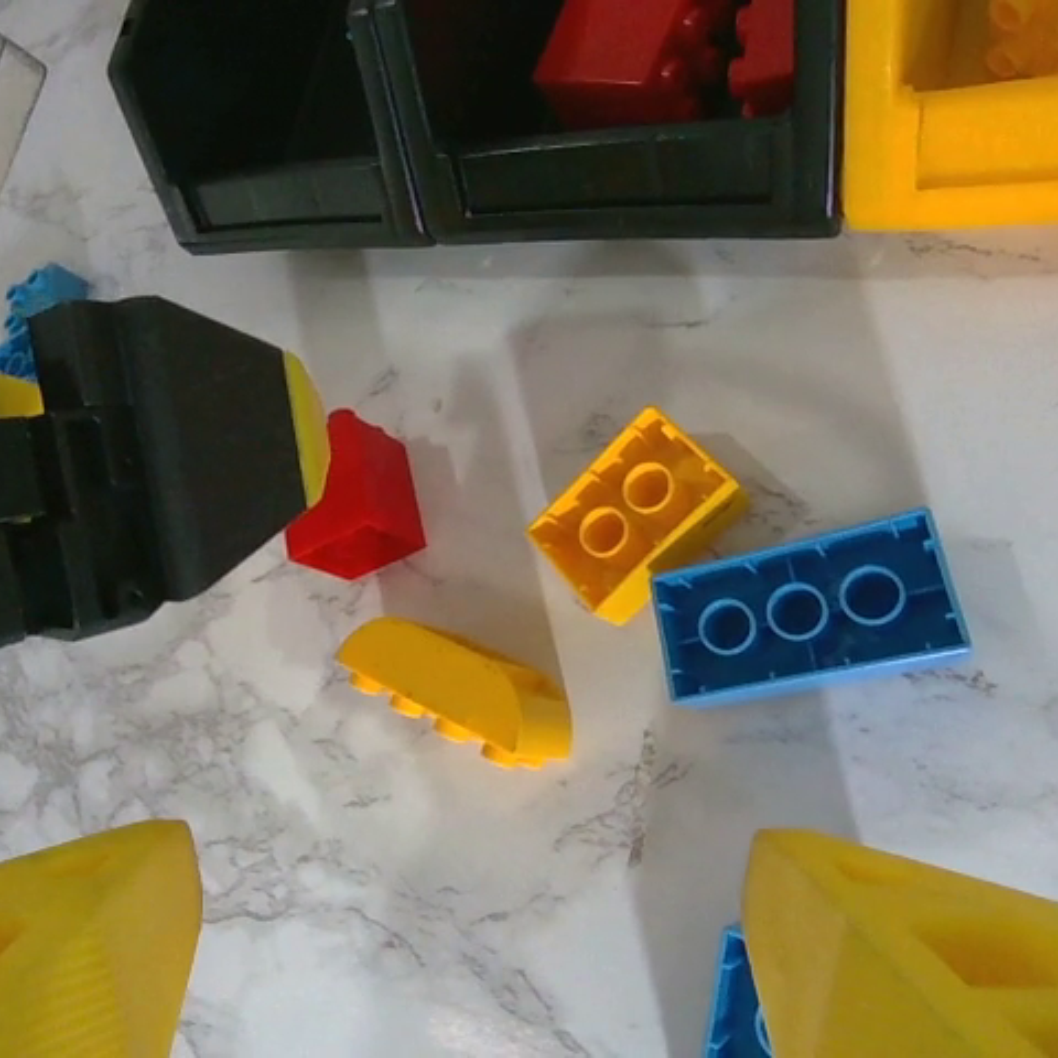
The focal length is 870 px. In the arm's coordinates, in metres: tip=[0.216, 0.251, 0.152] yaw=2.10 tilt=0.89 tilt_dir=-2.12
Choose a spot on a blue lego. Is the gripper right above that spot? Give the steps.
Blue lego: pixel (847, 605)
Going straight down, the gripper lands at: (771, 849)
Gap right in the picture ~ 0.027 m
Gap up in the picture ~ 0.052 m
Picture right, in the arm's axes = (cos(yaw), sin(yaw)) = (cos(2.10), sin(2.10)) = (-0.505, 0.863)
Picture up, in the arm's axes = (-sin(yaw), cos(yaw)) = (-0.863, -0.505)
Move = gap right * picture right + gap up * picture up = 0.027 * (-0.505, 0.863) + 0.052 * (-0.863, -0.505) = (-0.059, -0.003) m
Target = tip + move = (0.216, 0.251) + (-0.059, -0.003) = (0.157, 0.248) m
Length of the move = sqrt((-0.059)**2 + (-0.003)**2) = 0.059 m
Lined up (within 0.02 m)? 0.059 >= 0.02, so no
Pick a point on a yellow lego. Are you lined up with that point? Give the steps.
Yellow lego: pixel (655, 497)
Going straight down, the gripper lands at: (771, 849)
Gap right in the picture ~ -0.016 m
Gap up in the picture ~ 0.086 m
Picture right, in the arm's axes = (cos(yaw), sin(yaw)) = (cos(2.10), sin(2.10)) = (-0.505, 0.863)
Picture up, in the arm's axes = (-sin(yaw), cos(yaw)) = (-0.863, -0.505)
Move = gap right * picture right + gap up * picture up = -0.016 * (-0.505, 0.863) + 0.086 * (-0.863, -0.505) = (-0.066, -0.057) m
Target = tip + move = (0.216, 0.251) + (-0.066, -0.057) = (0.150, 0.194) m
Length of the move = sqrt((-0.066)**2 + (-0.057)**2) = 0.087 m
Lined up (within 0.02 m)? 0.087 >= 0.02, so no
